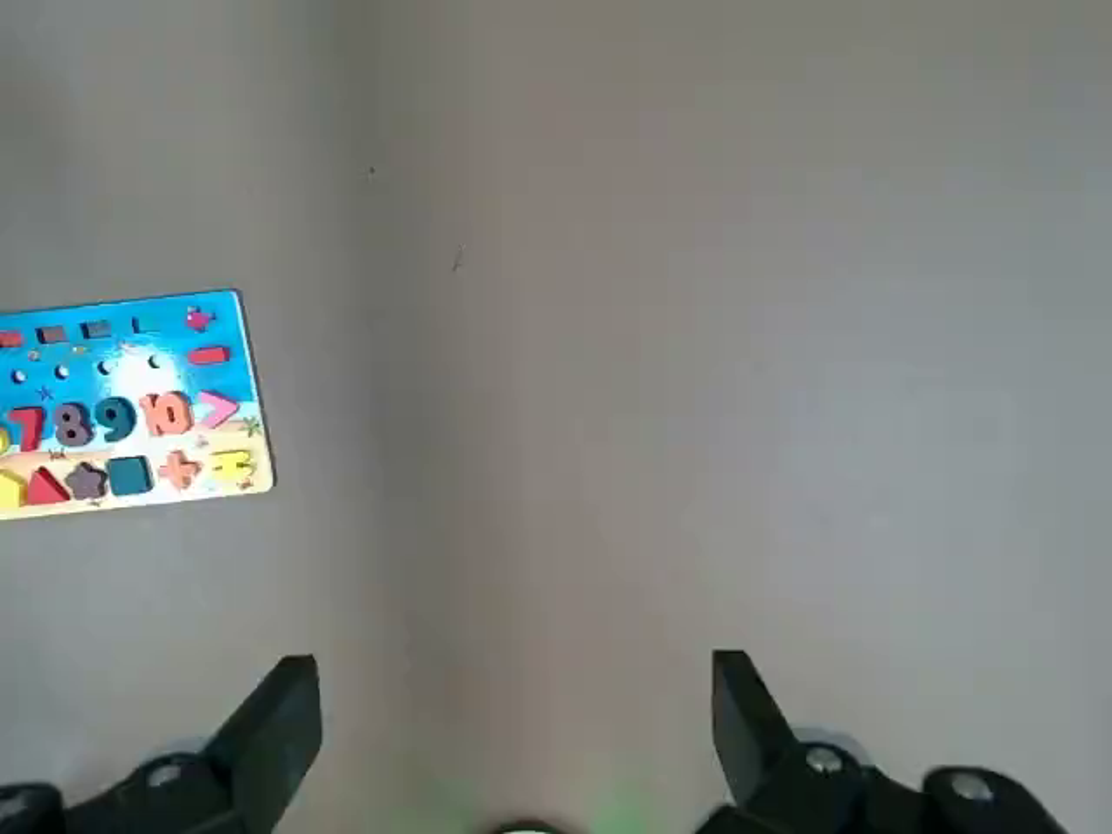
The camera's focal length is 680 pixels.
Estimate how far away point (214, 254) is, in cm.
56.5
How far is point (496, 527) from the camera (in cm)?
60.9
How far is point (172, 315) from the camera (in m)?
0.571
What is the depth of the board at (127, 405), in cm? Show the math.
Physical size ≈ 18.0 cm
Edges: (117, 303), (138, 505)
Size in the image = √((138 − 117)² + (505 − 303)²) = 203 px
Distance = focal length × physical size ÷ size in the image = 680 × 18.0 ÷ 203 = 60.3 cm
